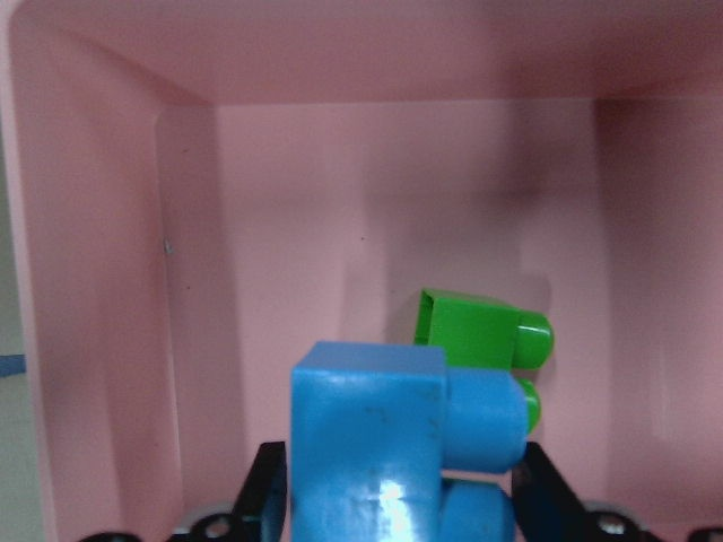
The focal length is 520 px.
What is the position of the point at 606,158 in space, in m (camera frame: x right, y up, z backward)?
(0.120, 0.057, -0.261)

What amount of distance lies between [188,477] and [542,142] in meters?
0.239

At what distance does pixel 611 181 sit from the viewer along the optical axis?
0.262 m

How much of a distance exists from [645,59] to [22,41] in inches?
8.59

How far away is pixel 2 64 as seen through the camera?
13.8 centimetres

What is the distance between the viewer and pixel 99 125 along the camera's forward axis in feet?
0.605

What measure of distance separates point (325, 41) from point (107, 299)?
0.119m

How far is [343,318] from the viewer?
10.13 inches

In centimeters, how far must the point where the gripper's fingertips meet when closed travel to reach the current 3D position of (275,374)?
11.2

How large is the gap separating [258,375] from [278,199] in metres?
0.086

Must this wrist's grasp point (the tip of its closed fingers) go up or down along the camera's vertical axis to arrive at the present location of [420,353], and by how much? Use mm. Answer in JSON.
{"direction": "up", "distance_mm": 36}

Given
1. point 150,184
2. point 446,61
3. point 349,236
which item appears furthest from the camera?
point 349,236

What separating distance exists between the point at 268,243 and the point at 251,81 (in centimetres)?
7.4

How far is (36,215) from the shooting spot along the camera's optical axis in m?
0.148

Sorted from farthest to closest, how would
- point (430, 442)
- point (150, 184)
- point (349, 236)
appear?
point (349, 236) → point (150, 184) → point (430, 442)

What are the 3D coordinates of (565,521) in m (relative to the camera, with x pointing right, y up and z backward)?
(0.043, -0.053, -0.112)

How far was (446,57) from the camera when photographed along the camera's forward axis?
0.199m

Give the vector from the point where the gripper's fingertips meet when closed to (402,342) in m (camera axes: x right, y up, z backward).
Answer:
(0.007, 0.023, -0.100)

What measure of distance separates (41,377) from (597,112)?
0.848ft

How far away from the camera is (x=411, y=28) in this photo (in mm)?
173

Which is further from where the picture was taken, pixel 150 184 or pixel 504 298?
pixel 504 298

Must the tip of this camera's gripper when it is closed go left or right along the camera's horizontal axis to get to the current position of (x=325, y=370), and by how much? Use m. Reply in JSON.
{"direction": "left", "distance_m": 0.021}

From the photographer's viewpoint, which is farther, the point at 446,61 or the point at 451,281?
the point at 451,281

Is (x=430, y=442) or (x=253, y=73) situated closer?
(x=430, y=442)

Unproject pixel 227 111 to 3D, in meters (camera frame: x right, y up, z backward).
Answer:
(-0.064, 0.076, -0.244)

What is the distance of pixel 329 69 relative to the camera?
0.205 metres

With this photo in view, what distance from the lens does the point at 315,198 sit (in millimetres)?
252
